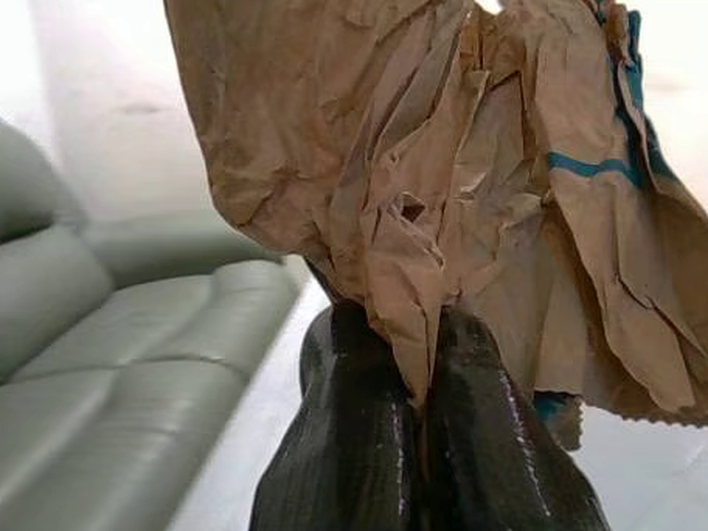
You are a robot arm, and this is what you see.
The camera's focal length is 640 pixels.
Q: Distance of the spot at [354, 194] from camera < 2.1 in? Return a boolean.
A: False
Q: How far does the spot at [628, 31] lie from the point of view of this shot? Tell me briefly.
A: Seen from the camera, the spot at [628, 31] lies at a depth of 6.8 in.
Q: Estimate the distance that separates the paper seen at [475, 162] and the spot at [412, 413]. Tell me briefly.
A: The estimated distance from the spot at [412, 413] to the paper seen at [475, 162] is 2.8 in.
Q: How far from the camera would you say the spot at [412, 413] is? Tell me briefly.
A: The distance between the lens and the spot at [412, 413] is 2.6 in.
Q: Camera distance of the spot at [446, 201]? Tell me briefly.
A: The estimated depth of the spot at [446, 201] from the camera is 4.2 in.
Q: Calculate the distance from the spot at [446, 201] to the spot at [354, 194]. Tell me briefly.
A: Taking depth into account, the spot at [446, 201] and the spot at [354, 194] are 0.7 in apart.
Q: How far away does the paper seen at [475, 162] sit from the point where this was shot? Tell me briefly.
A: The camera sees the paper seen at [475, 162] at a depth of 4.9 in.
Q: What's the depth of the spot at [539, 297] in this frame? Tell me briefly.
A: In camera coordinates, the spot at [539, 297] has a depth of 4.8 in.
